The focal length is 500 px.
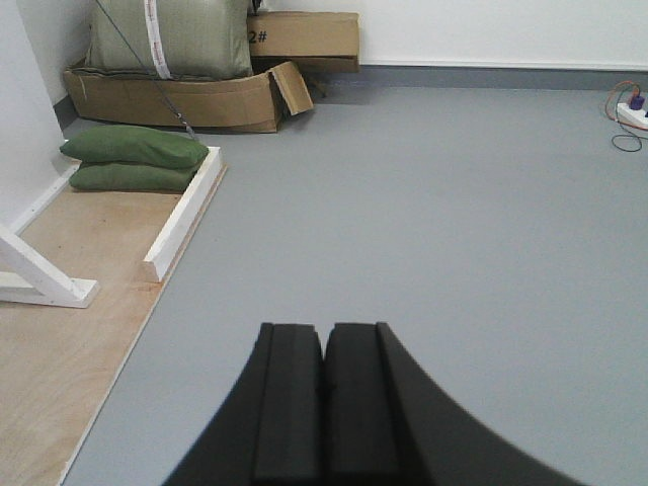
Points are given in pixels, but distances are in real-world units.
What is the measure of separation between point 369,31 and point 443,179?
1007mm

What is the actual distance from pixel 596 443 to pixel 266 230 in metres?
1.07

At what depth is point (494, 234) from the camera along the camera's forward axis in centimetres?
162.4

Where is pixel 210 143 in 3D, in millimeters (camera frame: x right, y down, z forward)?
(-482, -365, 2167)

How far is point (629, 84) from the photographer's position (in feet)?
8.10

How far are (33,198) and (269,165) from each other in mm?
846

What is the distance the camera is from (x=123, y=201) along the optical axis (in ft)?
5.89

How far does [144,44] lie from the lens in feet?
6.58

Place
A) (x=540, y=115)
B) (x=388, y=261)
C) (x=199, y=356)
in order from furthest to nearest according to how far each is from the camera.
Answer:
(x=540, y=115) → (x=388, y=261) → (x=199, y=356)

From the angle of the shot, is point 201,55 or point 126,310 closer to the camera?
point 126,310

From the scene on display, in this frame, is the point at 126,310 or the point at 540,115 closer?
the point at 126,310

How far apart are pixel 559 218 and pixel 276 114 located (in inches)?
48.22

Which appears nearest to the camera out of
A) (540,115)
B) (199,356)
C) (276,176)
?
(199,356)

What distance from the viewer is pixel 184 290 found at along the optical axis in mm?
1449

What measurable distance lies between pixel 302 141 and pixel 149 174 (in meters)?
0.67

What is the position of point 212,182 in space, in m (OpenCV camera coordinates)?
(-0.405, -0.166, 1.853)

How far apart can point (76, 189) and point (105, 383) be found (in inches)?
36.38

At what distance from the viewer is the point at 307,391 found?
0.361 feet

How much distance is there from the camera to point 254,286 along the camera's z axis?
1.46 m

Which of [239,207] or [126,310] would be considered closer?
[126,310]

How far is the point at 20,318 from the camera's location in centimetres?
136.5

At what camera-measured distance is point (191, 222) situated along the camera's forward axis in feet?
5.50

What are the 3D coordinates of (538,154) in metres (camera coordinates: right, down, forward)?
(0.868, -0.295, 2.025)
